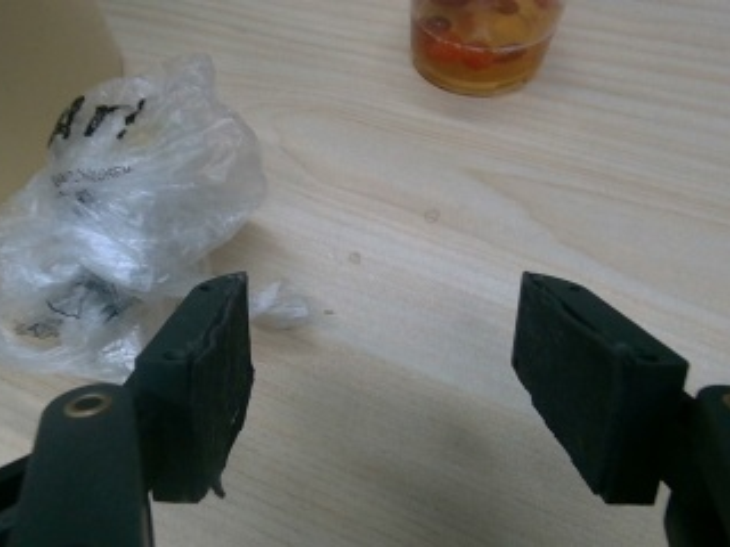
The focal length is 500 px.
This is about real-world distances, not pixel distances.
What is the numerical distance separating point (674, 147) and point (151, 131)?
6.33 inches

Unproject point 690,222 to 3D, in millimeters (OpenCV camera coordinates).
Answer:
(97, -15, 153)

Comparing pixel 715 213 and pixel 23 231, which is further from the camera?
pixel 715 213

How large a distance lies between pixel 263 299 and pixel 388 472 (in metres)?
0.053

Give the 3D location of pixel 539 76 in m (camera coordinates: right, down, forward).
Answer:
(0.064, -0.072, 0.185)

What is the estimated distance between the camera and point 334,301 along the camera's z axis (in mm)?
141

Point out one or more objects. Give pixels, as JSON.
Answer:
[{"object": "crumpled clear plastic wrapper", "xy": [101, 206]}]

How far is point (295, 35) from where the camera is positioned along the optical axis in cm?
19.9

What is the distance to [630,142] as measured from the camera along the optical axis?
0.551ft

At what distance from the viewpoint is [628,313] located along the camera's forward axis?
139mm

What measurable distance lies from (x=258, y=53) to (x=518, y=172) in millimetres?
111

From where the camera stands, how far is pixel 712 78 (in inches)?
7.18

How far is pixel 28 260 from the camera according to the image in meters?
0.112

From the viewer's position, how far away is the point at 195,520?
0.375 feet

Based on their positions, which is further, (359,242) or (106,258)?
(359,242)

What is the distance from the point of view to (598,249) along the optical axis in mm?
149

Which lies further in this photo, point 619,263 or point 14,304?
point 619,263
